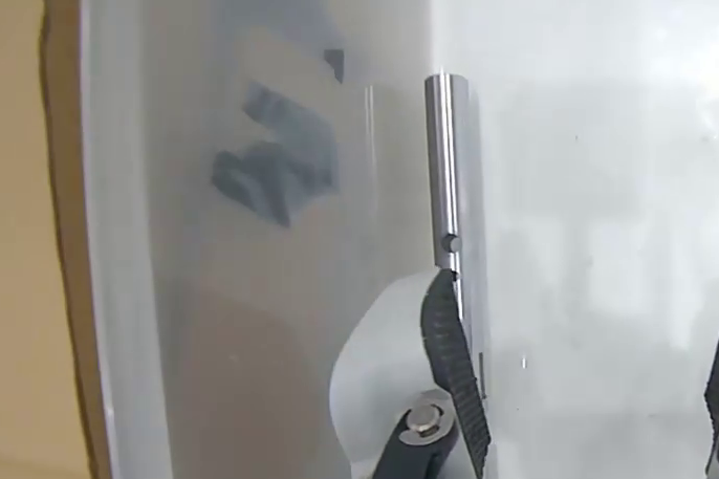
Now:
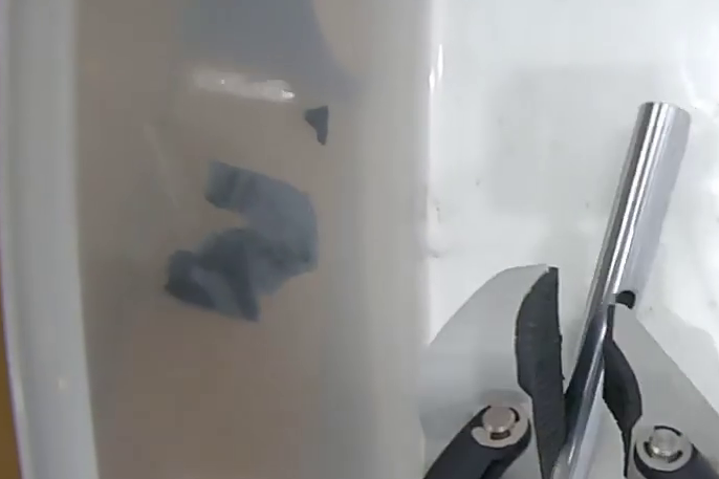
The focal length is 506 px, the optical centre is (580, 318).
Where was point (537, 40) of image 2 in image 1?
out of view
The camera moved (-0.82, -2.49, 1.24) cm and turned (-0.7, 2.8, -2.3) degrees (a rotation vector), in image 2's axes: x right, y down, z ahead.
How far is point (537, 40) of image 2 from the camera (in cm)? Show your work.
Same point in image 1: out of view, so can't triangulate
Depth ≈ 14.0 cm
